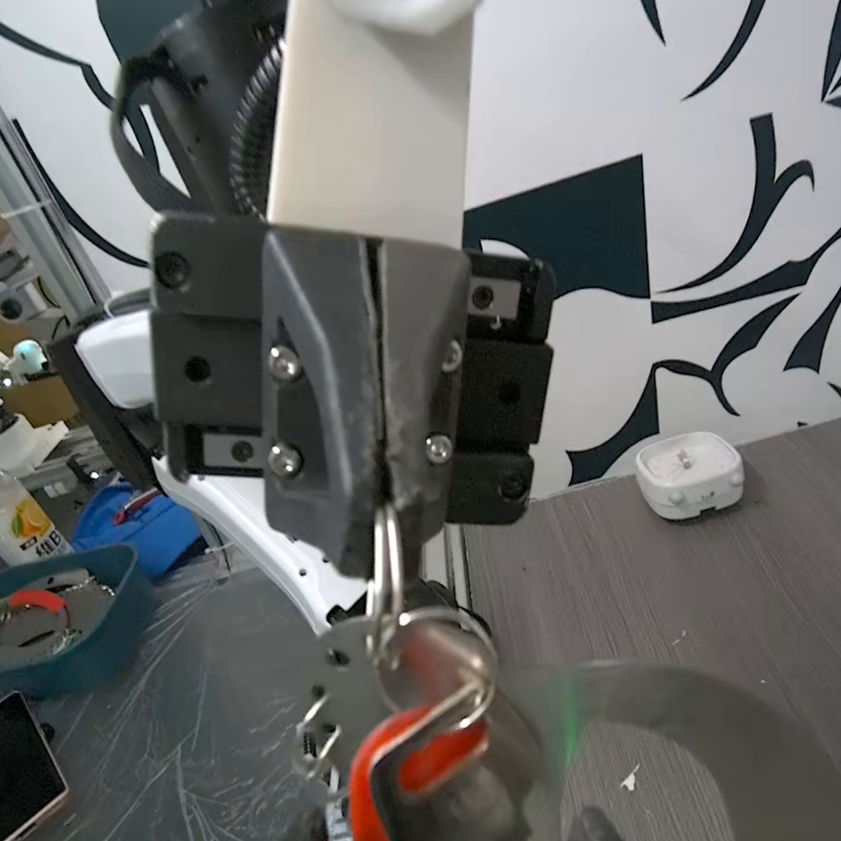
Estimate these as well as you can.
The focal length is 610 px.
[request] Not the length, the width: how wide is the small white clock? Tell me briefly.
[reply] About 0.097 metres, judging by the image.
